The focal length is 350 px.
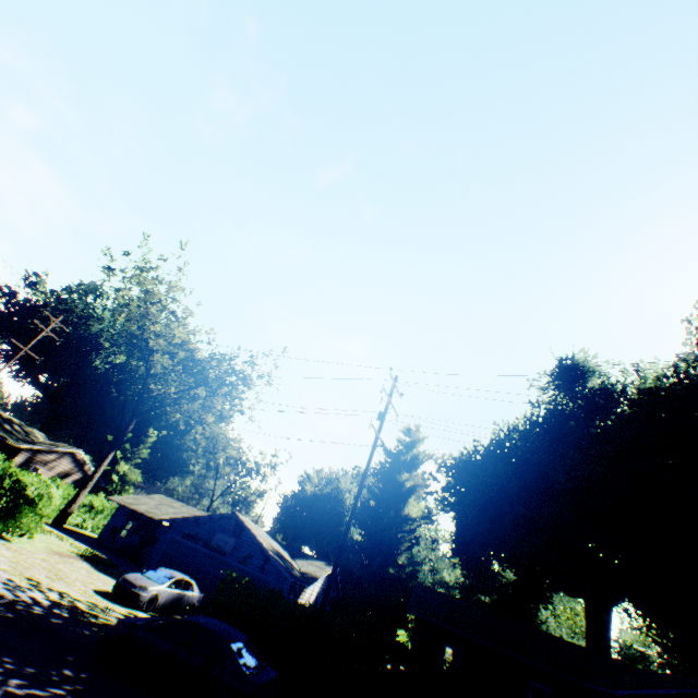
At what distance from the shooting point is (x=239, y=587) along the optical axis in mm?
14148

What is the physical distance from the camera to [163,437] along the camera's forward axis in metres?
67.1

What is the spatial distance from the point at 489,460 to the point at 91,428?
66649 millimetres

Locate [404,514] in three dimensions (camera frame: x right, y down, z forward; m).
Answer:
(6.38, 19.14, 40.44)

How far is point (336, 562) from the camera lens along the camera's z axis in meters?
11.6

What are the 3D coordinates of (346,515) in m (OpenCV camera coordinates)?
(-0.44, 26.81, 56.25)

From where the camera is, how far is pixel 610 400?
29562 mm

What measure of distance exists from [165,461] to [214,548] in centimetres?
5120

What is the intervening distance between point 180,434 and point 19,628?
64058 millimetres

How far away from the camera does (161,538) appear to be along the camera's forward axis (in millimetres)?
25656

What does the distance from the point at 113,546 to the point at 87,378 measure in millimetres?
40750

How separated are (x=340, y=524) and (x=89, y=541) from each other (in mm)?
33770

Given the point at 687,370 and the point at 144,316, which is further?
the point at 144,316

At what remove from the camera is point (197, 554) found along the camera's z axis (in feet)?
80.4

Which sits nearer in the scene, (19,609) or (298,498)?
(19,609)

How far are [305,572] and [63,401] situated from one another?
57.5 metres

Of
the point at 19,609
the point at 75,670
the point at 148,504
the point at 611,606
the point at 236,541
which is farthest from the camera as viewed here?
the point at 148,504

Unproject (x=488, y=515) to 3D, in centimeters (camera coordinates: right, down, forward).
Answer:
(1206, 1442, 3027)

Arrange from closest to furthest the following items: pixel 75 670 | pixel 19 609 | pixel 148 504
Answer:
pixel 75 670, pixel 19 609, pixel 148 504

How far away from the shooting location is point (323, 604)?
35.9 feet

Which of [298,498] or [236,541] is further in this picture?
[298,498]

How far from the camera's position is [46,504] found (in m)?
18.7

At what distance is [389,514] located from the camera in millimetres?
38031
